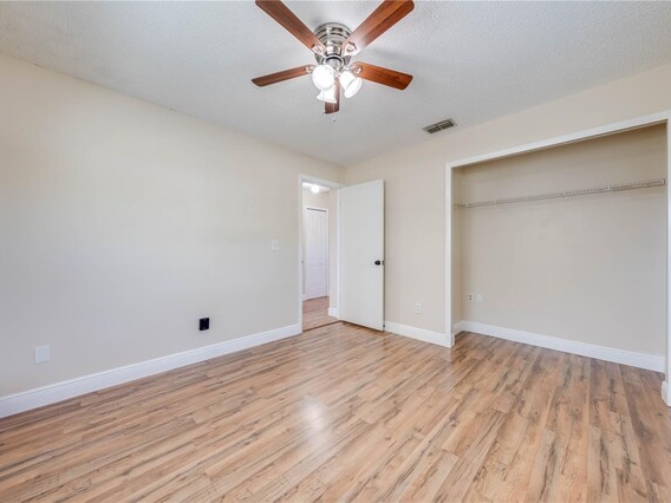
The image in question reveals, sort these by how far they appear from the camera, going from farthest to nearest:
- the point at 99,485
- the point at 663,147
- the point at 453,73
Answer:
the point at 663,147 > the point at 453,73 > the point at 99,485

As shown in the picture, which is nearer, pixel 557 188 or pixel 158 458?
pixel 158 458

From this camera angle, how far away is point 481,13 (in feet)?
5.19

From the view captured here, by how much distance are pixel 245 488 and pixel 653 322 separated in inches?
144

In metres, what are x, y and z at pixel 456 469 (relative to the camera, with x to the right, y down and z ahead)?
(0.64, 1.15, 1.48)

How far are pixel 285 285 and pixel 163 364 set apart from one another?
4.98 ft

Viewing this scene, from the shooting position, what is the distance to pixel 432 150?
11.2ft

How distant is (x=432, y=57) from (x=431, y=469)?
255 cm

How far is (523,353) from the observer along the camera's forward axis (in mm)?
3022

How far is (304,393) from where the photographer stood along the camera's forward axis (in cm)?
226

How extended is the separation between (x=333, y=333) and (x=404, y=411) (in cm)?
187

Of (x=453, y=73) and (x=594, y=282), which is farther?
(x=594, y=282)

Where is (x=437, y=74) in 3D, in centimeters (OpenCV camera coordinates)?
(78, -135, 214)

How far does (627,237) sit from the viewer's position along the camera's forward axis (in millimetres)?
2731

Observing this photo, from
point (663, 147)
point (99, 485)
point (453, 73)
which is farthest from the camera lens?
point (663, 147)

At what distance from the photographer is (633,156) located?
2.71 metres

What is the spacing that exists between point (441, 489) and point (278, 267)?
2.71 metres

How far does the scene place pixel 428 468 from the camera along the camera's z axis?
149 centimetres

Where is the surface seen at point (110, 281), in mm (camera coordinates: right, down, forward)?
(-1870, 251, 2355)

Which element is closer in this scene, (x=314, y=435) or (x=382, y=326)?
(x=314, y=435)

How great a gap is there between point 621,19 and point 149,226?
12.0 ft

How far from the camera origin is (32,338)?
2042mm

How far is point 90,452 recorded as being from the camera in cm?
162
